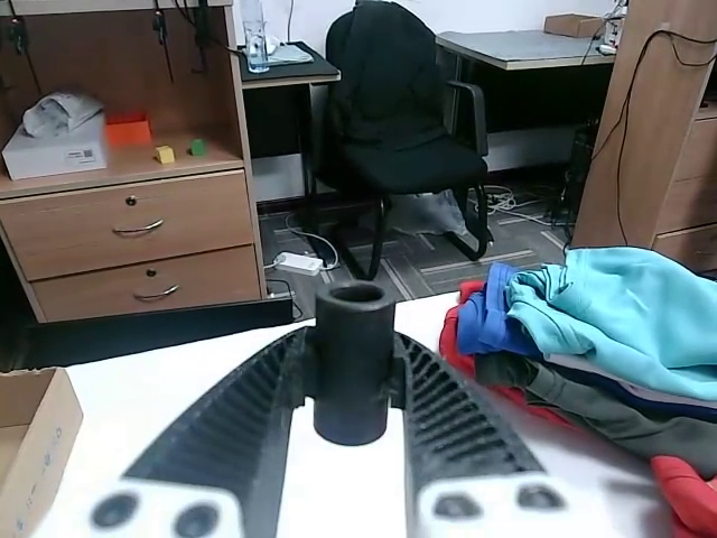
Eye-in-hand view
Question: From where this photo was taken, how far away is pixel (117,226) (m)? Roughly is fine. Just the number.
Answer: 1.1

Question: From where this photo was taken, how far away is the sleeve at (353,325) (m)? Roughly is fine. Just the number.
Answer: 0.1

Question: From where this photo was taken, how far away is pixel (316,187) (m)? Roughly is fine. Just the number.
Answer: 2.1

